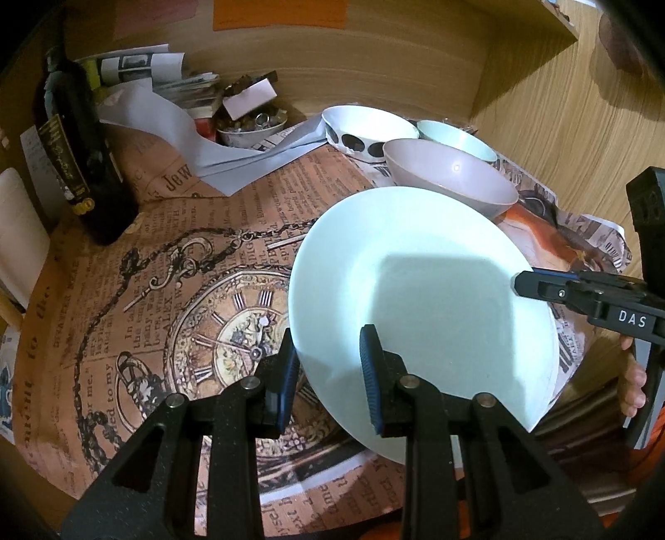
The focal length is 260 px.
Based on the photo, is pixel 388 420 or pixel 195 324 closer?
pixel 388 420

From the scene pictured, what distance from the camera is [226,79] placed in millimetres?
301

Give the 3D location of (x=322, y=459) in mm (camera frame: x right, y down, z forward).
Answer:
(-5, 103, 109)

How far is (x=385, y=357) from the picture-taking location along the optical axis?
0.093 meters

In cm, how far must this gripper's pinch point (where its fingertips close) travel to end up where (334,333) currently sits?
0.6

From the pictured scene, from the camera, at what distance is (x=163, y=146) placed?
217mm

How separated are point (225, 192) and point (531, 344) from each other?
31.7cm

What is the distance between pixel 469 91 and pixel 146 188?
61.5 cm

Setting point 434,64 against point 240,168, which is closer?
point 240,168

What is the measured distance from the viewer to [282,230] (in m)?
0.223

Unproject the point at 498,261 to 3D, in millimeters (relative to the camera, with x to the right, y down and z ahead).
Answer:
(133, -5, 172)

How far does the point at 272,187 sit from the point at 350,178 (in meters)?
0.094

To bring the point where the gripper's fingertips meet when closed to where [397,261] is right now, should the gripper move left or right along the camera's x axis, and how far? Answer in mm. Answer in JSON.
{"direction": "right", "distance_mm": 43}

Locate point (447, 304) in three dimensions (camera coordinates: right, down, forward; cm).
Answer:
(7.6, 2.4, 15.5)

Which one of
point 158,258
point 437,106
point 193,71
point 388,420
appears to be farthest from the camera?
point 437,106

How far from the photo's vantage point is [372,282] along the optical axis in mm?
154

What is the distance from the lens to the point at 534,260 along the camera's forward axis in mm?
214

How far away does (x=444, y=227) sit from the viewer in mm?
181

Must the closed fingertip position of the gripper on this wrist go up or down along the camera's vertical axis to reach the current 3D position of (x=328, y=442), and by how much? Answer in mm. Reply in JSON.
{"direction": "down", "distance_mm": 60}

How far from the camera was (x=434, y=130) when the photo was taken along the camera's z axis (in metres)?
0.386

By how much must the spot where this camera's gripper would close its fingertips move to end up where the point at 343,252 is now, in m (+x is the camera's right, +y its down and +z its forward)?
(0.007, -0.044, 0.021)

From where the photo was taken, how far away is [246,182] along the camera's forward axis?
272 mm

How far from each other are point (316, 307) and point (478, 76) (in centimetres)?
59.5

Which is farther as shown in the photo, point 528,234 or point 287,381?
point 528,234

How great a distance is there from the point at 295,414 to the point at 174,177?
0.264 metres

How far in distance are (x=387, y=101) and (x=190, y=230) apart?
0.416 m

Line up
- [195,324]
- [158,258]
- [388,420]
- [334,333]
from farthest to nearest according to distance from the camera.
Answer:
[158,258], [195,324], [334,333], [388,420]
